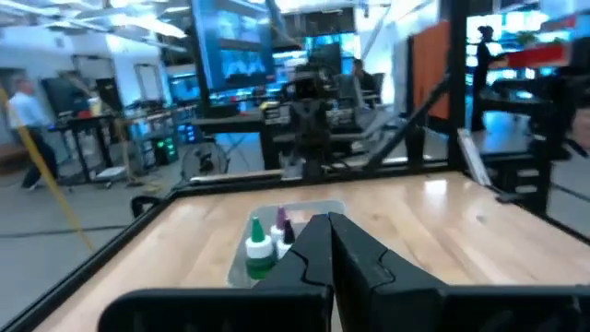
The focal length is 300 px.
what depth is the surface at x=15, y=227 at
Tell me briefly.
3.0 m from the camera.
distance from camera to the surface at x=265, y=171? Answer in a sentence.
The surface at x=265, y=171 sits about 0.9 m away.
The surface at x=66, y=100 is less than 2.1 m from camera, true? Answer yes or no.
No.
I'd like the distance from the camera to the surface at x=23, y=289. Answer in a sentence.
The camera is 1.9 m from the surface at x=23, y=289.
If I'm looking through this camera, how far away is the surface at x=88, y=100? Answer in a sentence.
That's 4.1 m.
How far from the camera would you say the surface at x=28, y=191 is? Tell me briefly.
4.3 m or so.
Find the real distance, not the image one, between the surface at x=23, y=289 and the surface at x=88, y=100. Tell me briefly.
Roughly 3.0 m.
